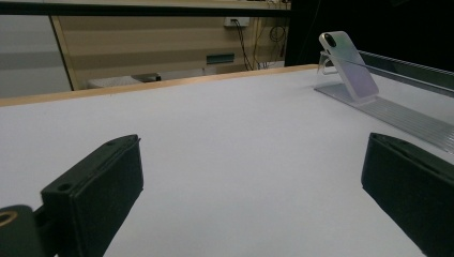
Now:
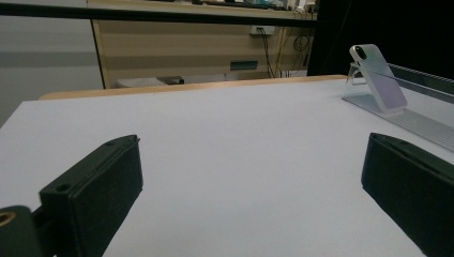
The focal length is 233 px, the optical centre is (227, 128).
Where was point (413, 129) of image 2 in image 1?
[385, 117]
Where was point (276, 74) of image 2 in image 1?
[254, 66]
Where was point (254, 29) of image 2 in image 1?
[228, 21]
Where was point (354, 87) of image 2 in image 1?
[326, 76]
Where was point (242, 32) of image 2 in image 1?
[216, 25]
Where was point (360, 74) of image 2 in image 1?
[330, 63]
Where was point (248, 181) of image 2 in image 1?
[208, 190]
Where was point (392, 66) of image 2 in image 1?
[363, 54]
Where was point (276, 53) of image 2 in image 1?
[253, 44]
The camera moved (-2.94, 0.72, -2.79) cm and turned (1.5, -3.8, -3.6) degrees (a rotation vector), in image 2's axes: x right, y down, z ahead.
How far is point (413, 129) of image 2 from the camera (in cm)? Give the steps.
Same point in image 1: (385, 117)
Lens distortion: small
Without the rotation = (385, 117) rotated by (-1.5, 3.8, 3.6) degrees = (409, 134)
Disparity in y = 134 - 129 = 5 px, too small to triangulate
Estimated depth ≈ 37.7 cm
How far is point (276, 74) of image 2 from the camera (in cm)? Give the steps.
Same point in image 1: (254, 66)
Lens distortion: small
Without the rotation = (254, 66) rotated by (-1.5, 3.8, 3.6) degrees = (273, 74)
Disparity in x = 273 - 276 = -3 px, too small to triangulate
Estimated depth ≈ 173.8 cm
